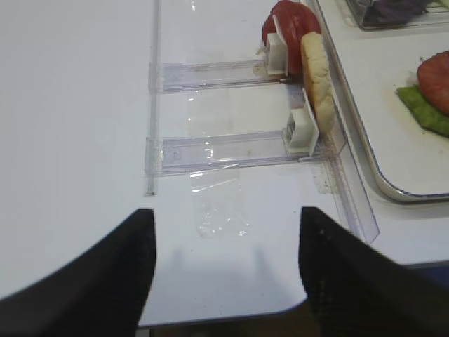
The side of the gripper that the tomato slices @ (287,24) is on is the right.
For the fingertips to be even with the tomato slices @ (287,24), the arm must advance 10 inches.
